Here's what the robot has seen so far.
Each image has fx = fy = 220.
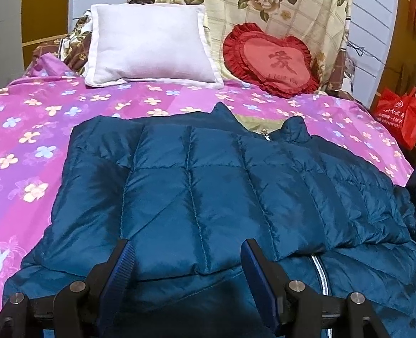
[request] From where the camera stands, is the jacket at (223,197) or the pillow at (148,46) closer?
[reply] That's the jacket.
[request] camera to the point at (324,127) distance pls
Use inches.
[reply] The point at (324,127) sits about 21.4 inches away.
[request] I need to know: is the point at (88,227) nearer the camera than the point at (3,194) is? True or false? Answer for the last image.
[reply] true
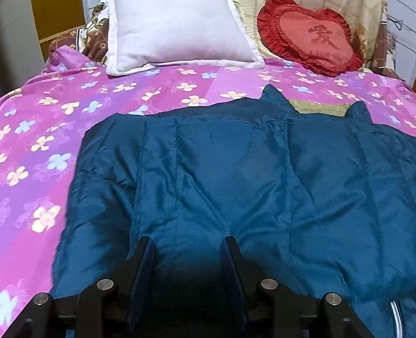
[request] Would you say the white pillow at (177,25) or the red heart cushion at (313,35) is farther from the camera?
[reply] The more distant is the red heart cushion.
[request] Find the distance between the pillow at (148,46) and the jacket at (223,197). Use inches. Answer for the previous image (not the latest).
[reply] approx 22.0 inches
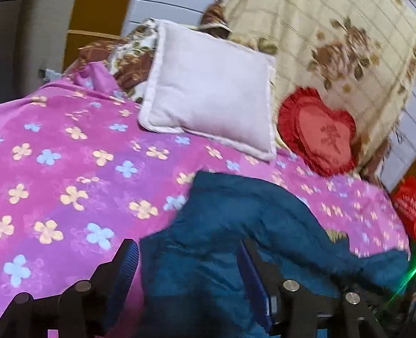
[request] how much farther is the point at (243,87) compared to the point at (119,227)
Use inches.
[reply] Looks like 13.0 inches.
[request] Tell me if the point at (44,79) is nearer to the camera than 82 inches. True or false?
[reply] true
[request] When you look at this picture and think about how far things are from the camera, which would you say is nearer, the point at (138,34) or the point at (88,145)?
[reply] The point at (88,145) sits closer.
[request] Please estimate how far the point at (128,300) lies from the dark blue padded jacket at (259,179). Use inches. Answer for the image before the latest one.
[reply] The distance is about 3.7 inches.
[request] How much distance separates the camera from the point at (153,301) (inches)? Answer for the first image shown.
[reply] Looks like 5.1 inches.
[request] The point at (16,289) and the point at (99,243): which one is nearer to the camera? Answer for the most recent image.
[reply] Should be the point at (16,289).
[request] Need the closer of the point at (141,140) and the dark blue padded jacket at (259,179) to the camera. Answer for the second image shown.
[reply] The dark blue padded jacket at (259,179).
